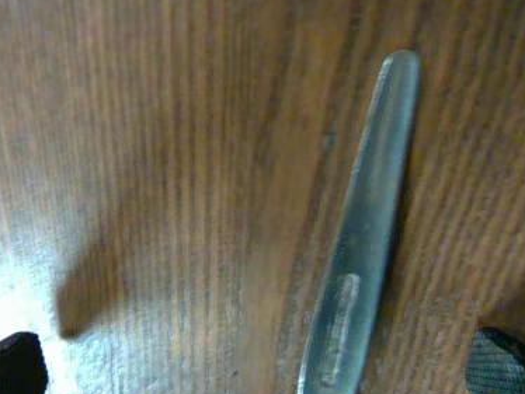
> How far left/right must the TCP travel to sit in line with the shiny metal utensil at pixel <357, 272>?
1.9 centimetres right.
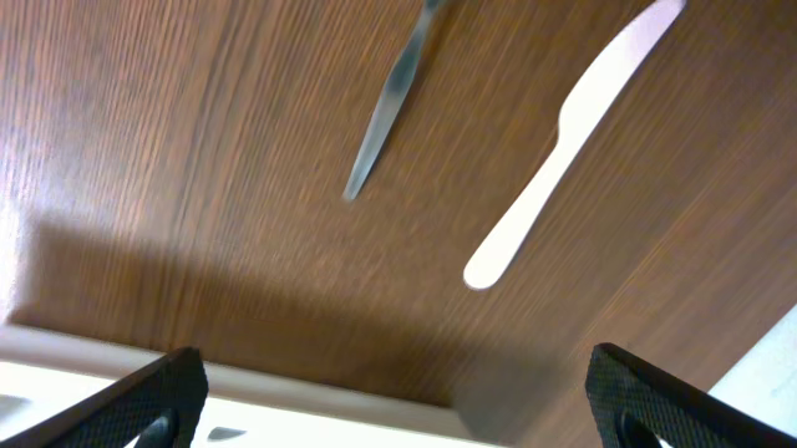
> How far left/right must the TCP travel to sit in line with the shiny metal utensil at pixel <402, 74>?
0.2 centimetres right.
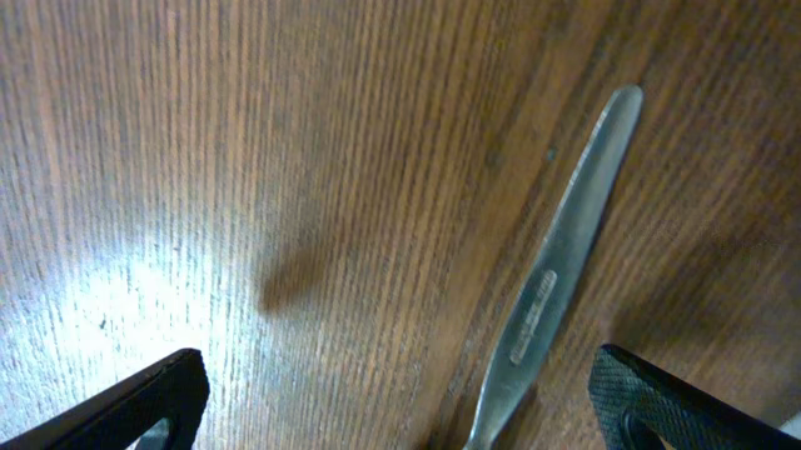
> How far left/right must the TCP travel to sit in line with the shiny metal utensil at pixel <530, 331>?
3.0 centimetres right.
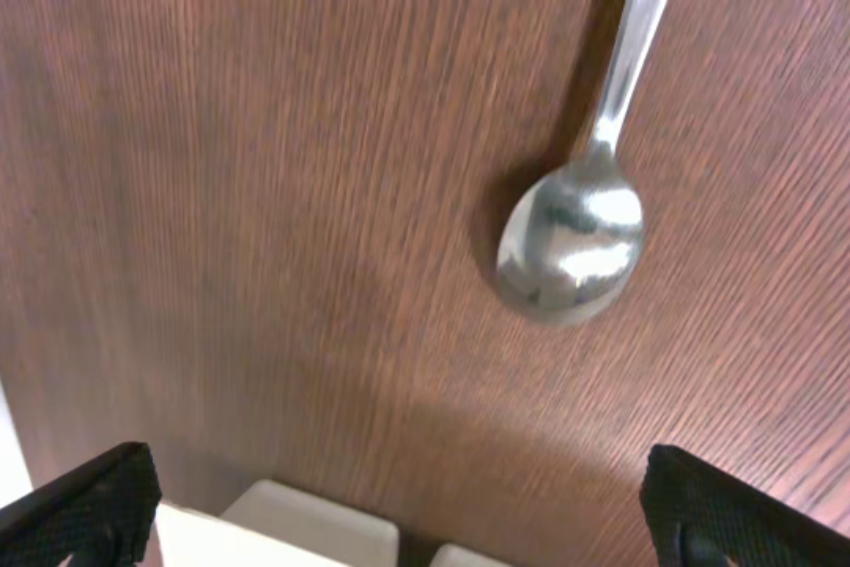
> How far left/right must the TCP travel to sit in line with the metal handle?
6.4 centimetres right.
